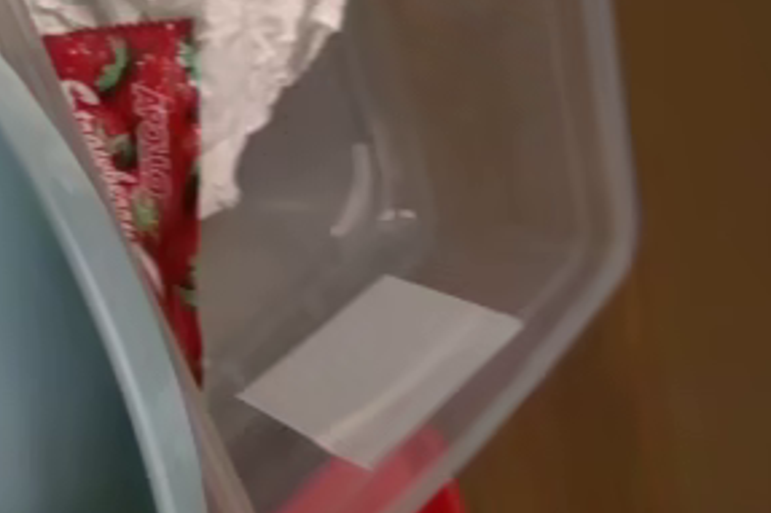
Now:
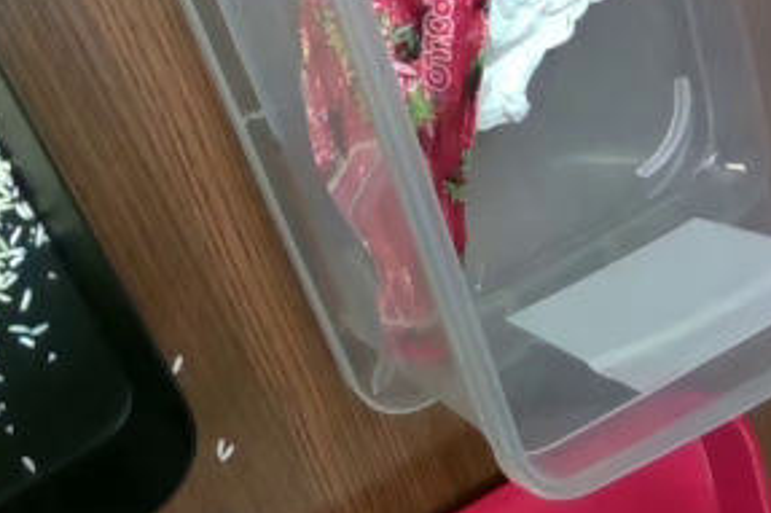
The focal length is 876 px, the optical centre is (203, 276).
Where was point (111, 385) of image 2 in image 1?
out of view
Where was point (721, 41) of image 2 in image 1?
[387, 108]
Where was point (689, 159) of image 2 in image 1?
[371, 214]
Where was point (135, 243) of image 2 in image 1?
out of view
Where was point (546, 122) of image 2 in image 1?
[250, 198]
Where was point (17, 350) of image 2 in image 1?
out of view
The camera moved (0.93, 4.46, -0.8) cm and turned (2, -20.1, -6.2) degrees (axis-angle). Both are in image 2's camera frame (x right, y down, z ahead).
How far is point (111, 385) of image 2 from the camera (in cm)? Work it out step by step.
Same point in image 1: out of view, so can't triangulate
Depth by eye ≈ 28.2 cm
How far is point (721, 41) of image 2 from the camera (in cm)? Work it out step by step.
Same point in image 1: (387, 108)
Lens distortion: small
Without the rotation = (387, 108) rotated by (-2, 20.1, 6.2) degrees = (766, 158)
Shift in y = 158 - 41 = 117 px
Pixels from centre = 158 - 276 = -118 px
Depth = (focal length × move down - pixels from centre × move ahead) / shift = (876 × 4.46 - (-118) × (-0.8)) / 117 = (3906.96 - 94.4) / 117 = 3812.56 / 117 = 32.6 cm
